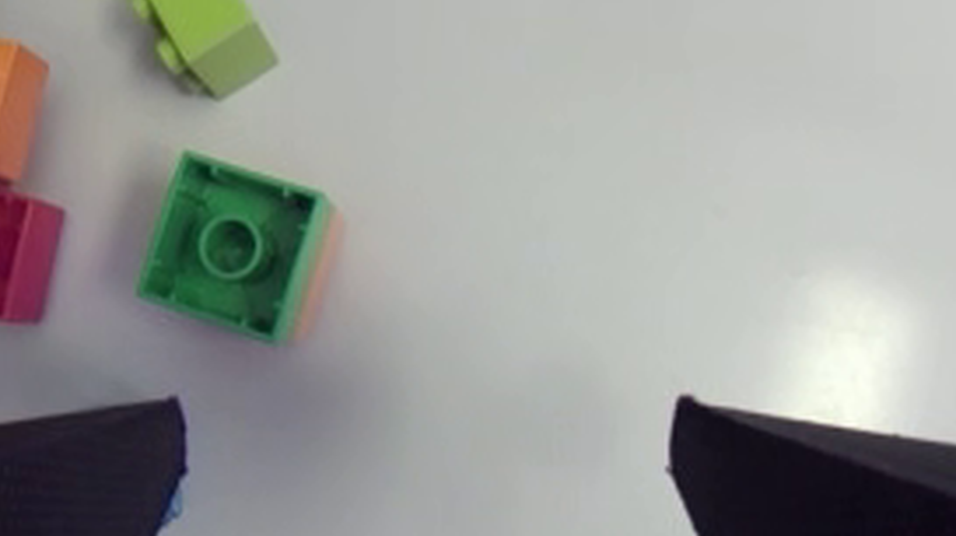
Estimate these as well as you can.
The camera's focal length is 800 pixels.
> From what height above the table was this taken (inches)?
Roughly 7.7 in
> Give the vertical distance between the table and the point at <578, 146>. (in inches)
Roughly 0.0 in
